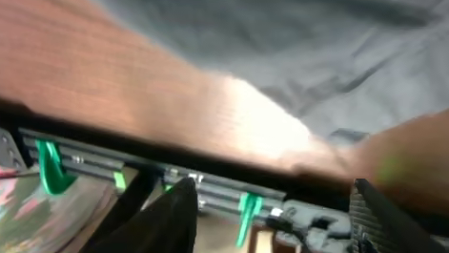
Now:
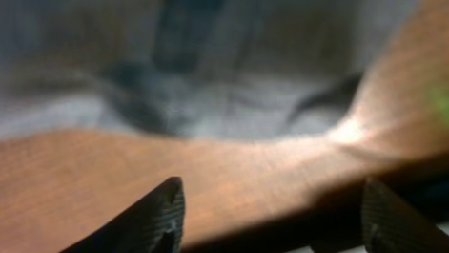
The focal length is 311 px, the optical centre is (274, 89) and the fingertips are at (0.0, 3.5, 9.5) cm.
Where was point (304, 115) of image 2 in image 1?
[336, 135]
